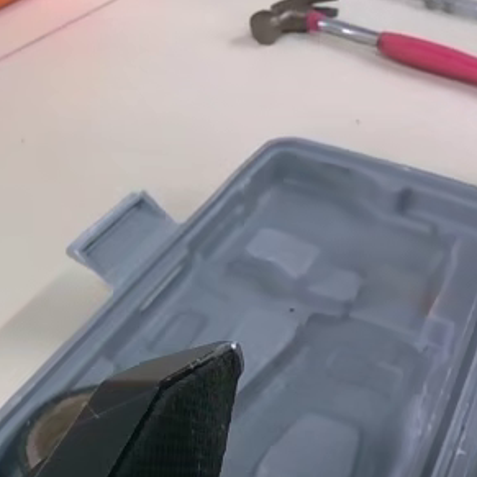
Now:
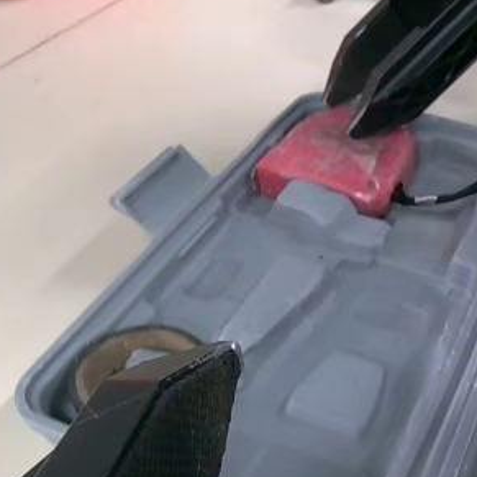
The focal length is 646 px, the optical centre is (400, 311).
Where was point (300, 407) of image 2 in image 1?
[272, 473]
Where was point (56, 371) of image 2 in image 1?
[4, 437]
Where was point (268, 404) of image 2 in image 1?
[237, 471]
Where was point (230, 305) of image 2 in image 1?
hidden
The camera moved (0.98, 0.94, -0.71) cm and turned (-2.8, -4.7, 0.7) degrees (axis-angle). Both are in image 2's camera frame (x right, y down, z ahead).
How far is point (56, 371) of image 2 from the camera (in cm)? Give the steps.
Same point in image 1: (4, 437)
Lens distortion: too large to triangulate
Depth by eye ≈ 20.0 cm
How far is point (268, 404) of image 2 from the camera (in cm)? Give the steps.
Same point in image 1: (237, 471)
Lens distortion: small
Without the rotation = (237, 471) rotated by (2.8, 4.7, -0.7) degrees = (295, 437)
Disparity in y = 437 − 404 = 33 px
Pixels from centre = 437 − 311 = 126 px
Depth = (focal length × move down − pixels from centre × move ahead) ÷ disparity = (646 × 0.94 − 126 × (-0.71)) ÷ 33 = (607.24 − (-89.46)) ÷ 33 = 696.7 ÷ 33 = 21.1 cm
